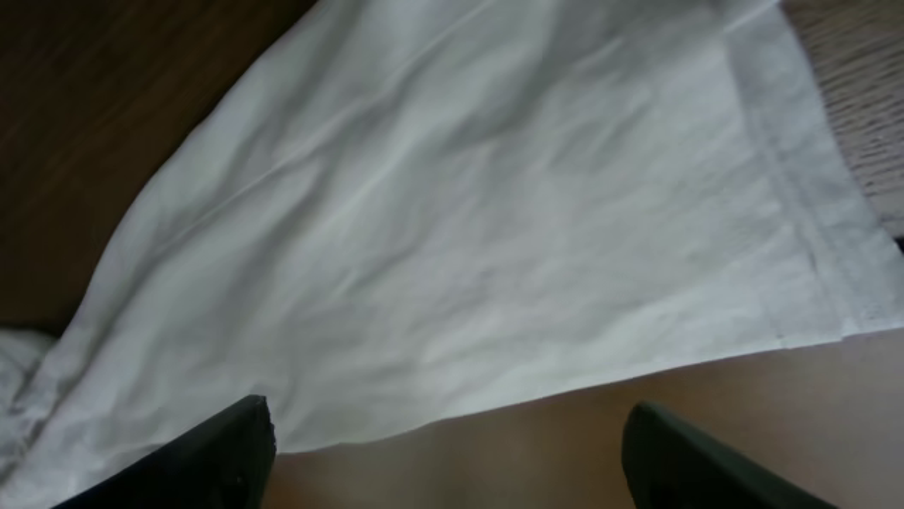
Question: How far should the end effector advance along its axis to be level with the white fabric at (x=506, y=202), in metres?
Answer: Roughly 0.101 metres ahead of the tips.

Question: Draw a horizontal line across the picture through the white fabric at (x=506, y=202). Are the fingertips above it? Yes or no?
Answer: No.

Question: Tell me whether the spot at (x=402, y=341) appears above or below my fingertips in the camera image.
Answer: In the camera image, the spot at (x=402, y=341) is above the fingertips.

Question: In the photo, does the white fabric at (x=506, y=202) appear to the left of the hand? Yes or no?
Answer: no

